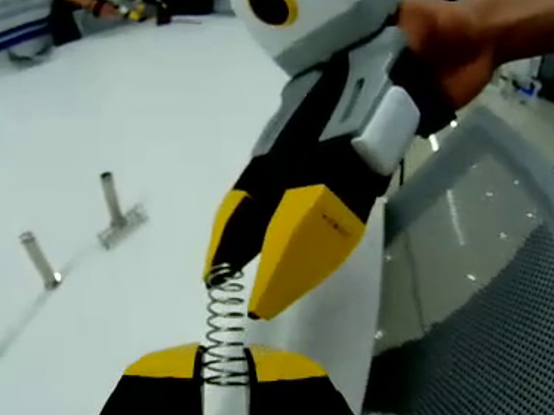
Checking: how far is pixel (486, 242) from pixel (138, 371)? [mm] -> About 266mm
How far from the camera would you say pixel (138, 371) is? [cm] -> About 7.5cm
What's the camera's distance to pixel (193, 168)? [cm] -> About 35.8cm
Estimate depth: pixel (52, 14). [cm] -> About 96.7cm
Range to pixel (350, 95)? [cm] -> About 12.3cm
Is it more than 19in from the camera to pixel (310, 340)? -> No
